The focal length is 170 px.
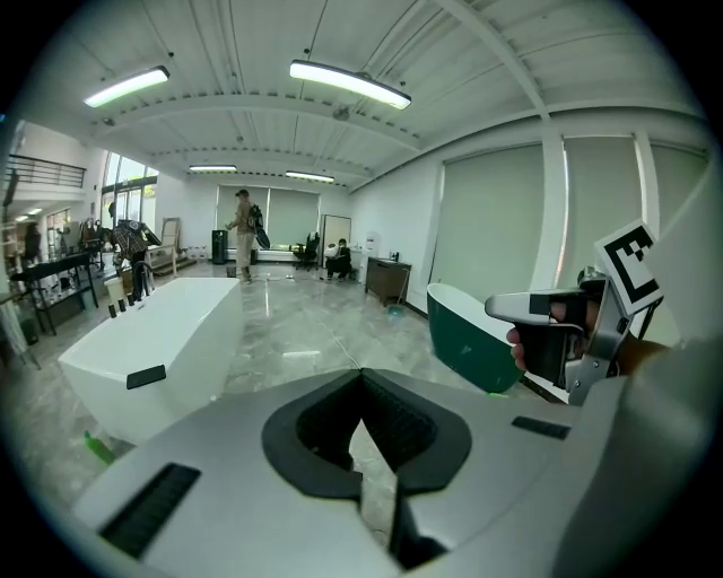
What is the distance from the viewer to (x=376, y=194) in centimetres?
405.2

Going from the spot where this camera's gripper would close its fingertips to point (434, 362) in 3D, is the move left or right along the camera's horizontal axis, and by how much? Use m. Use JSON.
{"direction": "right", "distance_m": 0.737}

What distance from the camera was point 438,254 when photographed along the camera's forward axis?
2.617 metres

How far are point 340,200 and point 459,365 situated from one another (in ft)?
18.346

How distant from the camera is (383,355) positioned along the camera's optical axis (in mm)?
1633

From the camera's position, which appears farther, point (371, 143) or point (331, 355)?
point (371, 143)

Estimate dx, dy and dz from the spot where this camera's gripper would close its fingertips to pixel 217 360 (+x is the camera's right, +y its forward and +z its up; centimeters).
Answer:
(-97.5, 78.8, -45.8)

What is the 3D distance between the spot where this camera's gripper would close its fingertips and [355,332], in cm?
194.7

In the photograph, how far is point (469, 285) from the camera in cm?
213.8

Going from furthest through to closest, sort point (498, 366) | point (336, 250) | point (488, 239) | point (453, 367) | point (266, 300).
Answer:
point (336, 250) → point (266, 300) → point (488, 239) → point (453, 367) → point (498, 366)

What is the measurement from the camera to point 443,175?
2.377 metres

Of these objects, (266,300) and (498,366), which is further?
(266,300)

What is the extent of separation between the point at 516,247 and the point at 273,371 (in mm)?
2759

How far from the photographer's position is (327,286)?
3.621 meters

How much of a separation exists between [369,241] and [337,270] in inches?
41.33

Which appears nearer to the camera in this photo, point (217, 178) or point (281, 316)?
point (281, 316)

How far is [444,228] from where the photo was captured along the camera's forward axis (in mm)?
2485

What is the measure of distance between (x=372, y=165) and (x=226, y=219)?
457.7cm

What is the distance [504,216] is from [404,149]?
7.429 ft

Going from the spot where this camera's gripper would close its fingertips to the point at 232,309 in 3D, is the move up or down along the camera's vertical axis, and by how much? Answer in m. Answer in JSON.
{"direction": "down", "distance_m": 0.167}

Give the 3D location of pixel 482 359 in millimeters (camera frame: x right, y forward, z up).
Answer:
(1027, 1188, -626)

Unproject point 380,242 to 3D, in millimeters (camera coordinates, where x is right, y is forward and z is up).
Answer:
(456, 3904, 1015)

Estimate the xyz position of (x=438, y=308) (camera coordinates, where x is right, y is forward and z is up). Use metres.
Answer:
(0.753, 1.550, -0.226)

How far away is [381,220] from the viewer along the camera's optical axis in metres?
3.868

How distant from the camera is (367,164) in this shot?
359.8 cm

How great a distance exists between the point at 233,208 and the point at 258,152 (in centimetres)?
227.5

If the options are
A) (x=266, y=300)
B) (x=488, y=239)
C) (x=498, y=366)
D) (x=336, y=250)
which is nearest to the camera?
(x=498, y=366)
